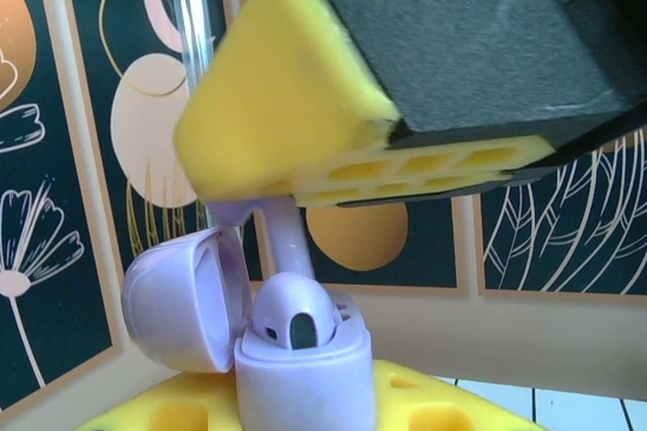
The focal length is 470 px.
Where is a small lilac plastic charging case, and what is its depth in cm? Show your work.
Position in the image: (185, 291)
Endpoints: (172, 240), (205, 372)
Size in the image = sqrt((205 - 172)^2 + (372 - 240)^2) = 136 px
True size ≈ 2.1 cm
Depth = focal length * true size / size in the image = 470 * 2.1 / 136 = 7.3 cm
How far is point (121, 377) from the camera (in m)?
0.666
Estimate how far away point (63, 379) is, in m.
0.584
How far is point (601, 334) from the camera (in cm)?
64.8
